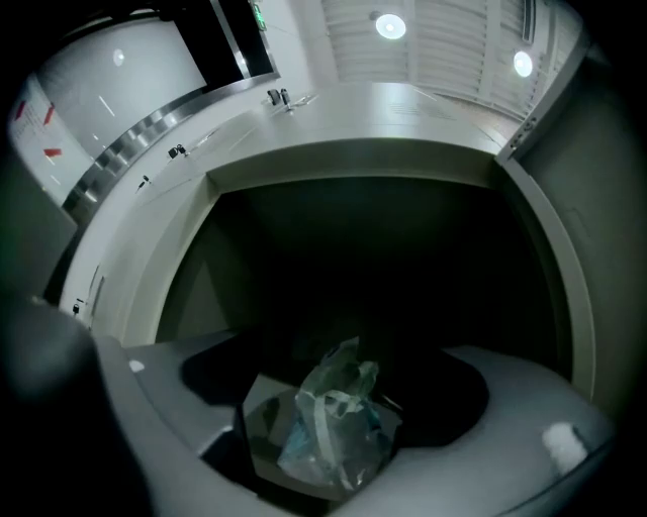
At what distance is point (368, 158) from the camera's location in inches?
3.48

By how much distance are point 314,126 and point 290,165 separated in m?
0.042

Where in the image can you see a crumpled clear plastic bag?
[334,429]

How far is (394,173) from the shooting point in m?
0.091

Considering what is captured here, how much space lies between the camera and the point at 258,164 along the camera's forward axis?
10.4cm

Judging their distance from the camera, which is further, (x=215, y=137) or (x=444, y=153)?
(x=215, y=137)

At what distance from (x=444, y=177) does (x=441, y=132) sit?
1.25 inches

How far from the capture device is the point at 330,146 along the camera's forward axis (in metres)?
0.089

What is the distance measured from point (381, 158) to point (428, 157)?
0.031 metres

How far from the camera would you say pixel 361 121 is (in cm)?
9.4

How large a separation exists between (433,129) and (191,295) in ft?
0.772

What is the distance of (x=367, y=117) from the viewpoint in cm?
9.8

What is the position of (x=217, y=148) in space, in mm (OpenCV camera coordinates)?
(-140, -140, 150)

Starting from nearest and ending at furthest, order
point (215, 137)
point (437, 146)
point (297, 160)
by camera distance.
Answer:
point (437, 146), point (297, 160), point (215, 137)

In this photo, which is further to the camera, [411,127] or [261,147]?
[261,147]

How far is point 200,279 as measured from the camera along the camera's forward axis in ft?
0.404

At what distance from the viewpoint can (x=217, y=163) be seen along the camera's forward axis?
0.114 m

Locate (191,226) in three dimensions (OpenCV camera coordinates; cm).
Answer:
(-11.4, -2.5, 10.4)
